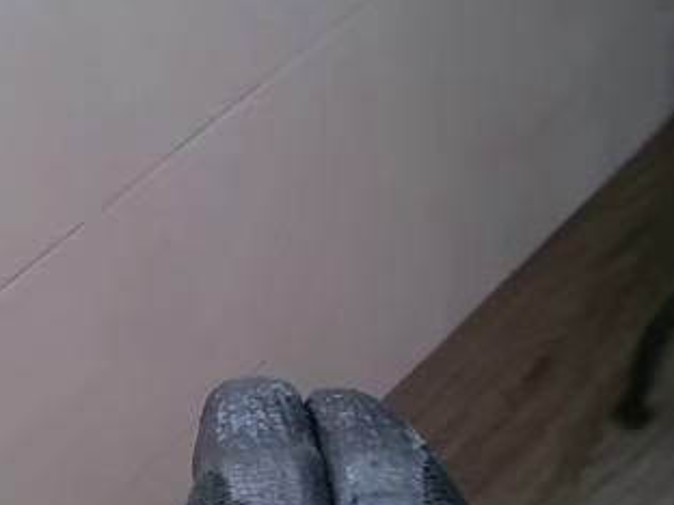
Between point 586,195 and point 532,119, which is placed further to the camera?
point 586,195

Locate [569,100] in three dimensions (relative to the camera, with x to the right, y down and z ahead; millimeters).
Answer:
(220, -145, 884)

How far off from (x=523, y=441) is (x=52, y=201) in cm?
53.6

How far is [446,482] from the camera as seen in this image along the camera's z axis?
0.236ft

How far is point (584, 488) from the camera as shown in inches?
31.49

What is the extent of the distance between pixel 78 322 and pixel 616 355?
22.38 inches

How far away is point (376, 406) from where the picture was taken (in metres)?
0.09

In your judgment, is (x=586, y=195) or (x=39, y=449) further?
(x=586, y=195)

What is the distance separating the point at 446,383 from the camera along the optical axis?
88.8 cm

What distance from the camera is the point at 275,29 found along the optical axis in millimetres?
534

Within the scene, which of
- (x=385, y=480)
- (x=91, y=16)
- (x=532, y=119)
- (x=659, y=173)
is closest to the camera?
(x=385, y=480)

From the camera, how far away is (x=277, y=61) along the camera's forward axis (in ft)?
1.80

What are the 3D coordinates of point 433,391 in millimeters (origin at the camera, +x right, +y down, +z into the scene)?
(94, 140, 885)

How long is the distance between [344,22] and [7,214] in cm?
25.2

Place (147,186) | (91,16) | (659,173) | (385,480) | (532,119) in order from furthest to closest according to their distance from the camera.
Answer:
(659,173) → (532,119) → (147,186) → (91,16) → (385,480)

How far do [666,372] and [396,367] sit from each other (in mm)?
257

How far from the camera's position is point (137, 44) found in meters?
0.46

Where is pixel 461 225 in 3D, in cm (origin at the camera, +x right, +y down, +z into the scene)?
(11.5, -2.4, 85.0)

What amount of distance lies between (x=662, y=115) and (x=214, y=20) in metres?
0.73

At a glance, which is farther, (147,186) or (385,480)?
(147,186)

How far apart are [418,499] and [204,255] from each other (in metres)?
0.52

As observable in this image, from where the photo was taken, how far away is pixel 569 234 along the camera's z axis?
98.1cm

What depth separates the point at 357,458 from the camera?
7.3cm
